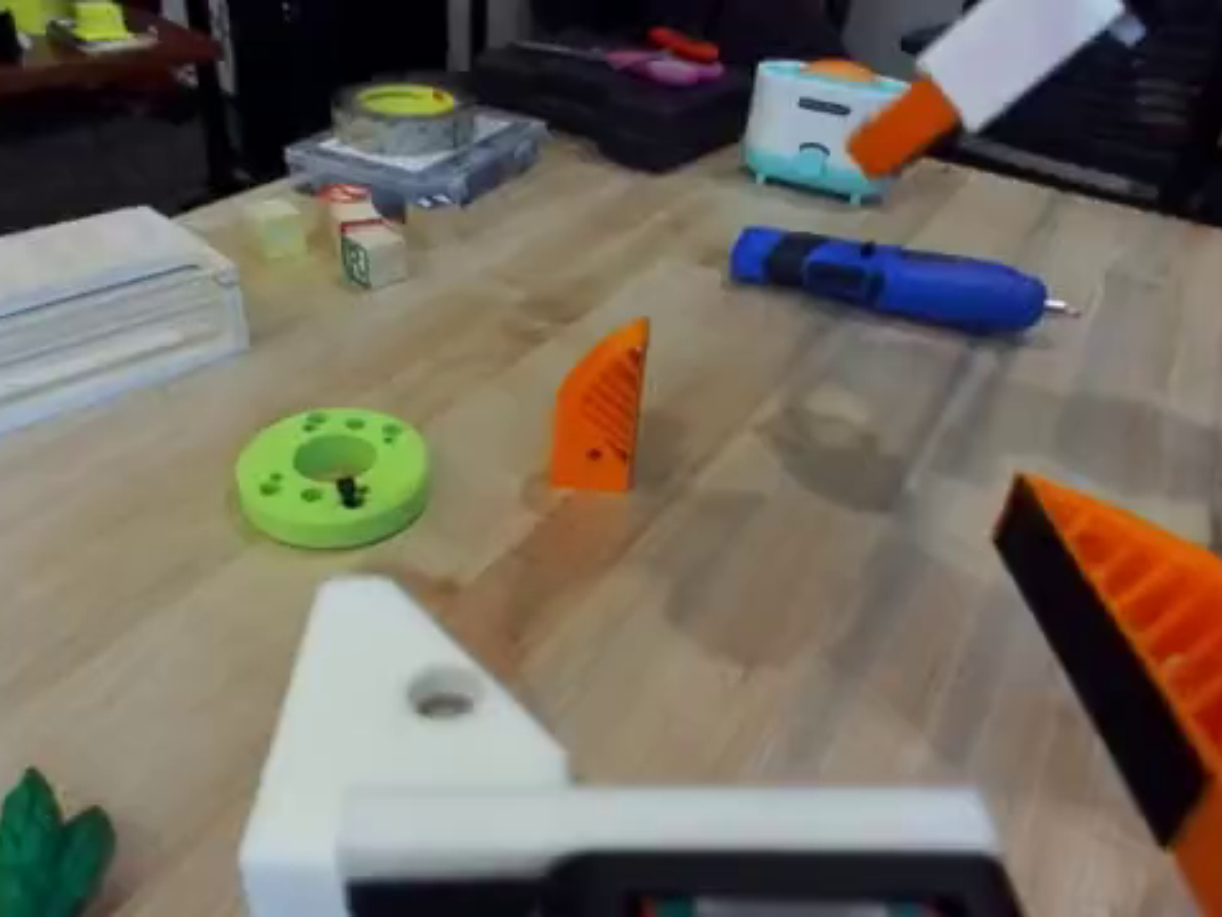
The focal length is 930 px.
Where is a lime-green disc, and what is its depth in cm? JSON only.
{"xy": [329, 449], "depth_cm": 44.8}
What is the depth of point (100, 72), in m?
1.350
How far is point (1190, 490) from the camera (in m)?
0.492
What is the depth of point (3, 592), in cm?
37.9
